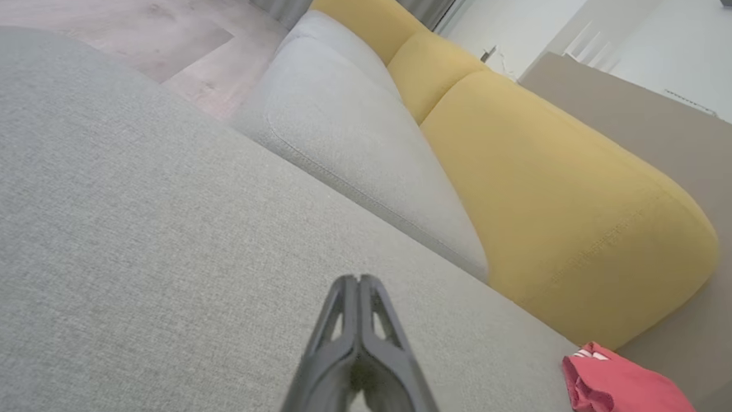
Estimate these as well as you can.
Q: how far away is the spot at [420, 90] from the camera in this shot
(Unit: centimeters) Round it.
A: 194cm
Q: Need the camera-distance difference: the spot at [450, 164] minus the spot at [38, 273]. (Unit: centimeters) Round it.
A: 113cm
Q: From the camera's point of view, is the spot at [146, 319] more than 50cm away? (yes/no)
A: no
